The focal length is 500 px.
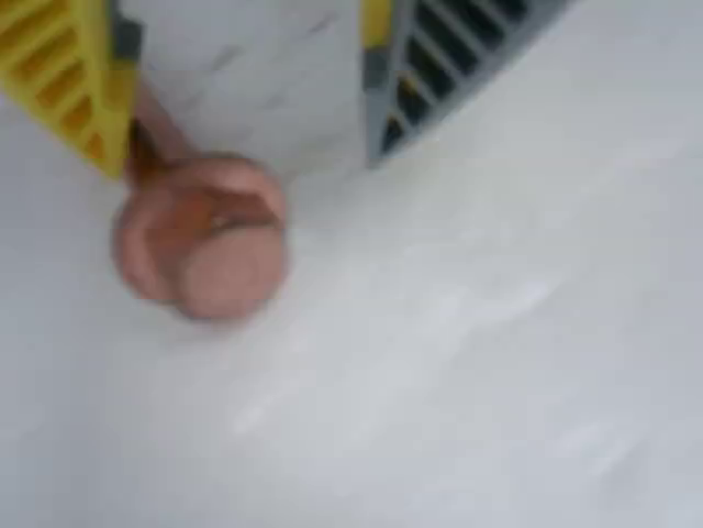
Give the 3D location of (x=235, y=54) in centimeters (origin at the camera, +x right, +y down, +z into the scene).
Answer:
(-2.4, -4.6, 11.4)

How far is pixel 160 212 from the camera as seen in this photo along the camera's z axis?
0.094 meters

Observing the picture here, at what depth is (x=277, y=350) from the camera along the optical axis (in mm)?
140

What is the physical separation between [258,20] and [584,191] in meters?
0.111

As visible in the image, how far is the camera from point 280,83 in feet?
0.389

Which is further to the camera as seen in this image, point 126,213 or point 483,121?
point 483,121

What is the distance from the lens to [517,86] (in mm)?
139

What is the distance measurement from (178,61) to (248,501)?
0.127 metres

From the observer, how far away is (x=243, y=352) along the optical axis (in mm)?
137

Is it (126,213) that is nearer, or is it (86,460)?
(126,213)

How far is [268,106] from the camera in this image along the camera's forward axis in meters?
0.120

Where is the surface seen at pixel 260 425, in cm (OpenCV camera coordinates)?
(-2.3, 5.0, 14.9)

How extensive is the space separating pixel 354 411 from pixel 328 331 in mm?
31

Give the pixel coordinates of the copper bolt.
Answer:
(203, 248)

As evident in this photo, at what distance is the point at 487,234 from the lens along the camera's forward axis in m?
0.152

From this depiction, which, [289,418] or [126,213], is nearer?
[126,213]

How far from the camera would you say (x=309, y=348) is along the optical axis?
0.145m

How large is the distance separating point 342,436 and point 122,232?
0.320ft
